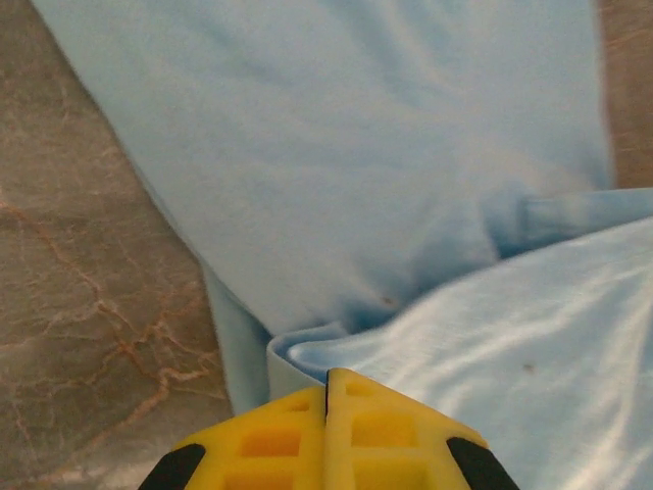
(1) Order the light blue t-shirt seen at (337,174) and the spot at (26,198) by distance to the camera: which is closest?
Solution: the spot at (26,198)
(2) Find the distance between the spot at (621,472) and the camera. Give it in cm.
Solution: ~19.8 cm
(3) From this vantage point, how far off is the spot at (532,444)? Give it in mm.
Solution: ~175 mm
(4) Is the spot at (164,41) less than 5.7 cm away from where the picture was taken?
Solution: no
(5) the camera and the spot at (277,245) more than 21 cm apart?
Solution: no
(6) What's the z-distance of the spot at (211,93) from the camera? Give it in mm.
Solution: ~126 mm
